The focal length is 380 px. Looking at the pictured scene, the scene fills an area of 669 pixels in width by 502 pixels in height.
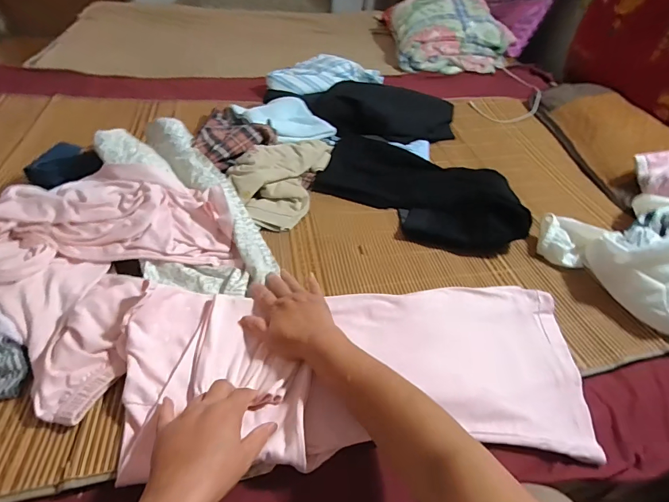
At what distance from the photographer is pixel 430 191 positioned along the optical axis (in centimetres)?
78.0

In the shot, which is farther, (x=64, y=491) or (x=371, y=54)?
(x=371, y=54)

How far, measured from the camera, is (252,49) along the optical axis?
1.591 meters

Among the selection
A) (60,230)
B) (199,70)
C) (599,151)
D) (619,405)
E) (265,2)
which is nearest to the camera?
(619,405)

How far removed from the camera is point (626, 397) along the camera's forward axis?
49.0 centimetres

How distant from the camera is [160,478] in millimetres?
339

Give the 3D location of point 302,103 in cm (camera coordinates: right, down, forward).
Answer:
(-8.0, -39.7, 102.5)

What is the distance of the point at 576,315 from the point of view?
1.965 ft

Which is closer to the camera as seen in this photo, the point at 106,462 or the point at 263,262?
the point at 106,462

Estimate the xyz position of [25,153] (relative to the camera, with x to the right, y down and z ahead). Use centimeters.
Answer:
(-66.6, -21.3, 88.6)

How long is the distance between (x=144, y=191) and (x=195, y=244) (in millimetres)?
125

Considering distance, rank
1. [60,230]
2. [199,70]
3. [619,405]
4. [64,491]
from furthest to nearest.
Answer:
[199,70]
[60,230]
[619,405]
[64,491]

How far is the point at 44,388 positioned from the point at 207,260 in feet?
0.859

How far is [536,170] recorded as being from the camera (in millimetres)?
964

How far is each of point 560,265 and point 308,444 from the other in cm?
54.7

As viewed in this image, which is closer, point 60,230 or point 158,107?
point 60,230

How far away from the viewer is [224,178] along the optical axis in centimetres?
75.8

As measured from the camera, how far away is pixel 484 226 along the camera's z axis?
710 millimetres

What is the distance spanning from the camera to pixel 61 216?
62.2 centimetres

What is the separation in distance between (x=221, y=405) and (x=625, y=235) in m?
0.680

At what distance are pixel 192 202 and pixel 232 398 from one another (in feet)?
1.281

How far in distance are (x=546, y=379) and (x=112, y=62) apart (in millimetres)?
1569

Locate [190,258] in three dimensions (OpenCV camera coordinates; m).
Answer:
(-0.230, 0.012, 0.634)
